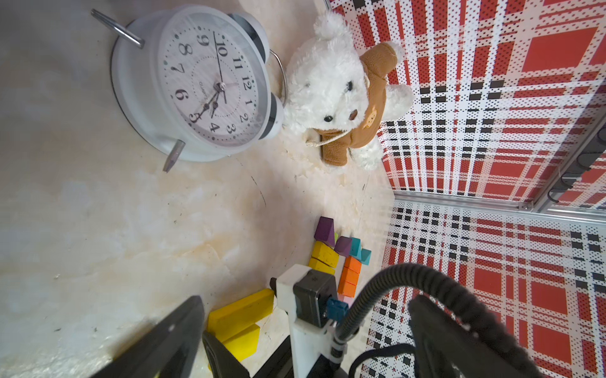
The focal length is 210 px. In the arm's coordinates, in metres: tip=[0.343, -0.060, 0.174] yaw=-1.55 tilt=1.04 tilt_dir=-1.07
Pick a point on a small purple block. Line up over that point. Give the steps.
Small purple block: at (325, 230)
Going straight down, the gripper lands at: (153, 244)
Error right in the picture ≈ 0.266 m
Error up in the picture ≈ -0.042 m (as if seen from straight overhead; perspective puts the point's pixel above the landing spot)
Picture right, in the arm's axes = (cos(yaw), sin(yaw)) = (cos(-1.55), sin(-1.55)) = (0.021, -1.000)
Picture up, in the arm's axes = (-sin(yaw), cos(yaw)) = (1.000, 0.021)
Move = error right · picture right + error up · picture up = 0.266 · (0.021, -1.000) + (-0.042) · (1.000, 0.021) = (-0.036, -0.267) m
Target = tip + move = (0.343, -0.060) + (-0.036, -0.267) = (0.307, -0.327) m
Distance to move = √((-0.036)² + (-0.267)²) = 0.269 m
Already lined up (within 0.02 m)? 0.269 ≥ 0.02, so no
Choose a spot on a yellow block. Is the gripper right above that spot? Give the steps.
Yellow block: at (230, 319)
Going straight down, the gripper lands at: (153, 244)
Error right in the picture ≈ 0.068 m
Error up in the picture ≈ -0.096 m
Picture right, in the arm's axes = (cos(yaw), sin(yaw)) = (cos(-1.55), sin(-1.55)) = (0.021, -1.000)
Picture up, in the arm's axes = (-sin(yaw), cos(yaw)) = (1.000, 0.021)
Move = error right · picture right + error up · picture up = 0.068 · (0.021, -1.000) + (-0.096) · (1.000, 0.021) = (-0.095, -0.070) m
Target = tip + move = (0.343, -0.060) + (-0.095, -0.070) = (0.248, -0.130) m
Distance to move = √((-0.095)² + (-0.070)²) = 0.118 m
Lined up (within 0.02 m)? 0.118 ≥ 0.02, so no
